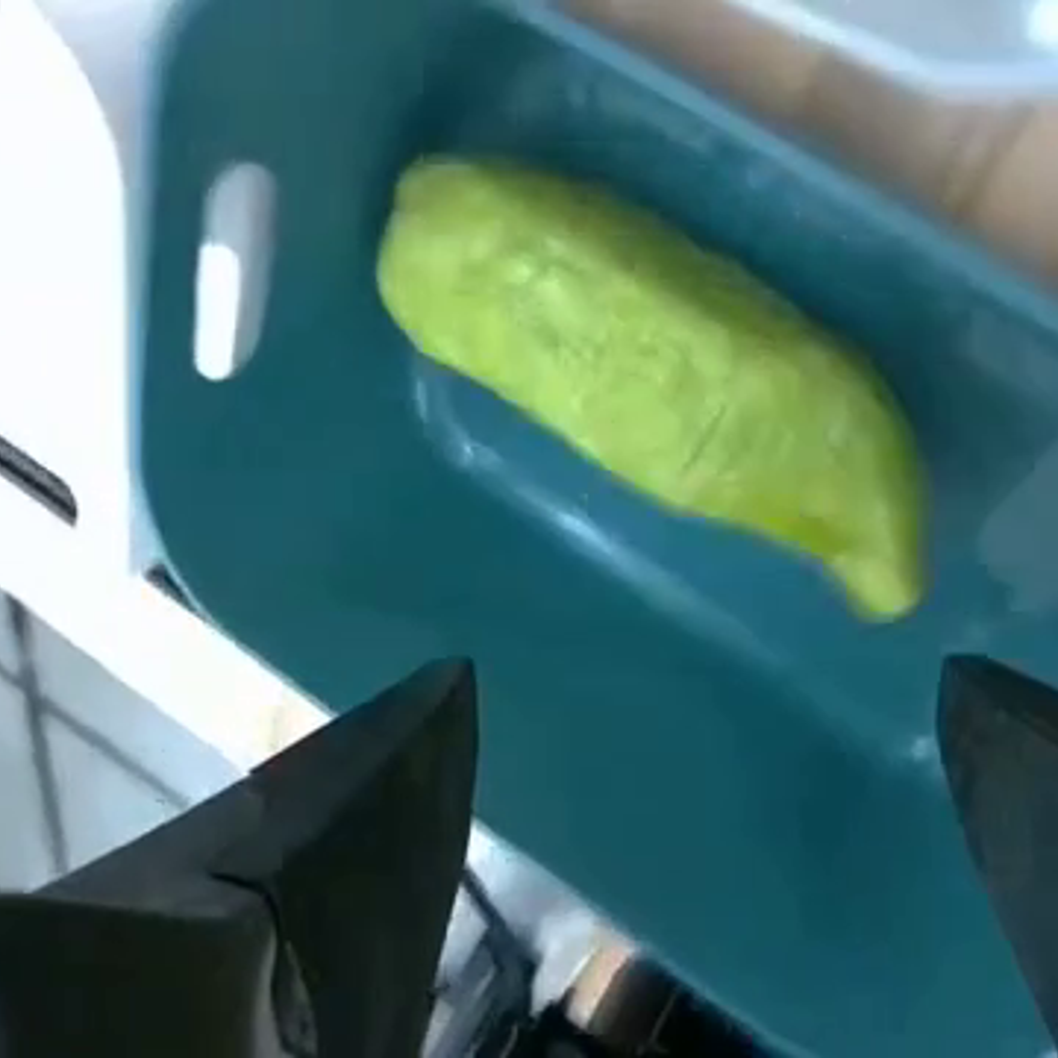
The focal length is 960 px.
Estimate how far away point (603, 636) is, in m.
0.238
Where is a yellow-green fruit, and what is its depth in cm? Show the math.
Location: (656, 383)
Edge pixels: (391, 196), (922, 520)
Size in the image = √((922 - 391)² + (520 - 196)²) = 622 px
Actual size ≈ 11.6 cm
Distance from the camera = focal length × actual size / size in the image = 960 × 11.6 / 622 = 17.9 cm
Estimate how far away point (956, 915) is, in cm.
20.1
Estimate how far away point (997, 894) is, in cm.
9.3
